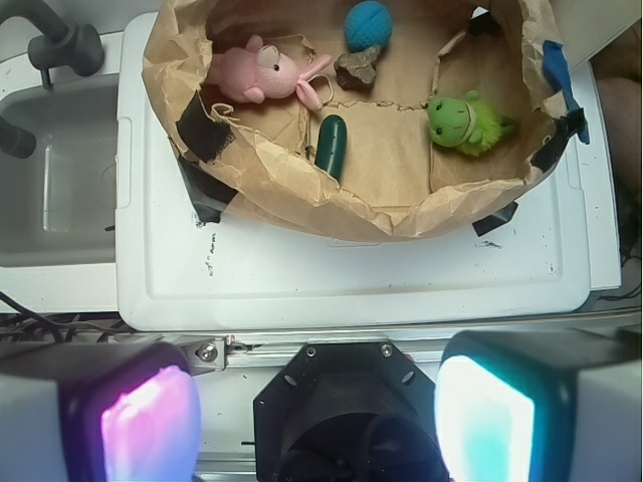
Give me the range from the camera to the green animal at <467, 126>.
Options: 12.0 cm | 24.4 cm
24.4 cm
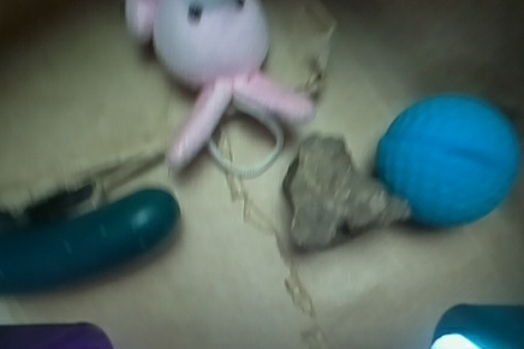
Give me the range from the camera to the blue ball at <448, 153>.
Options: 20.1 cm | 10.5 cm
10.5 cm
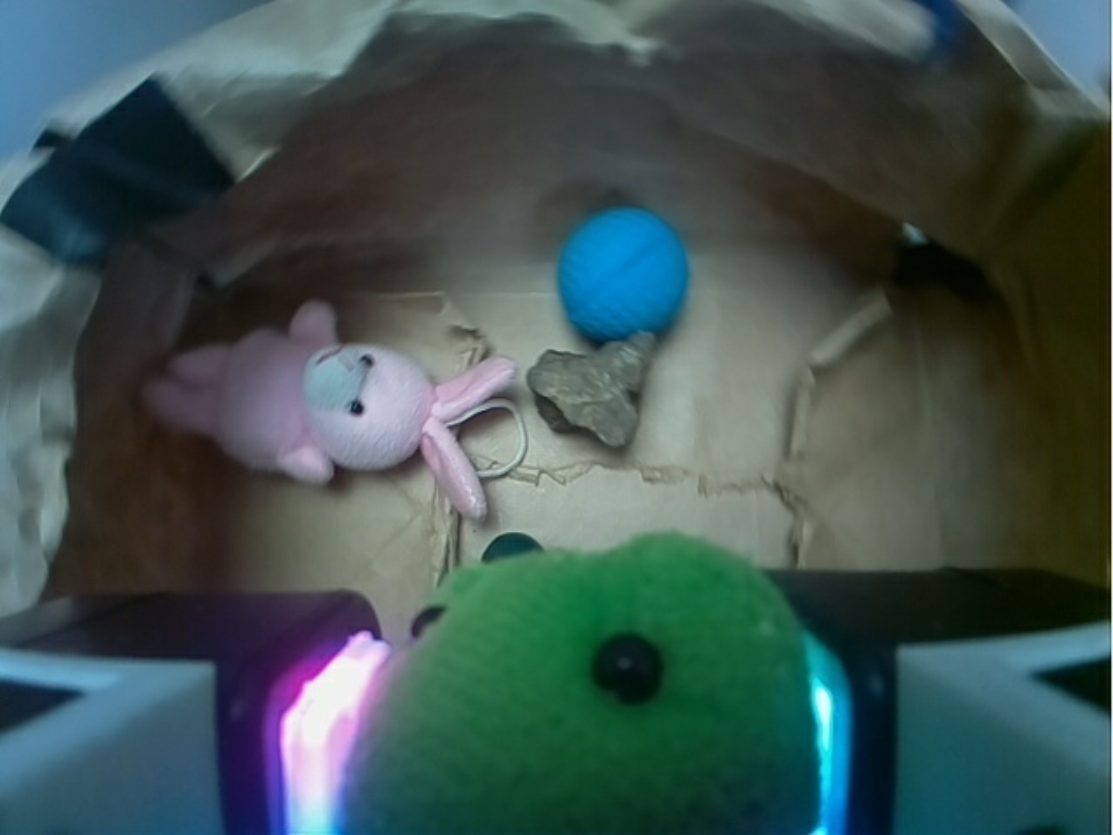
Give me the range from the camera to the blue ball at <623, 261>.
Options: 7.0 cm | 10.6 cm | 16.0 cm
16.0 cm
